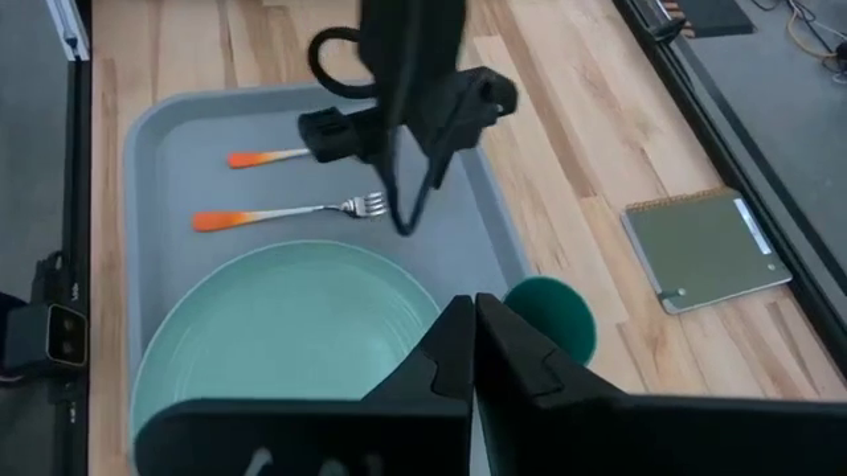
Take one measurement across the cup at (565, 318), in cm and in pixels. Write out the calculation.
Physical size ~ 7.3 cm
Edges: (521, 282), (596, 343)
Size in pixels = sqrt((596 - 521)**2 + (343 - 282)**2) = 97 px
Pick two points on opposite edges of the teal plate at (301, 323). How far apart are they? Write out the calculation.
Physical size ~ 23.7 cm
Edges: (147, 349), (435, 303)
Size in pixels = sqrt((435 - 147)**2 + (349 - 303)**2) = 292 px
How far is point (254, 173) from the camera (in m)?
0.452
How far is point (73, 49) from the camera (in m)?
0.469
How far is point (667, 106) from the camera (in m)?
0.613
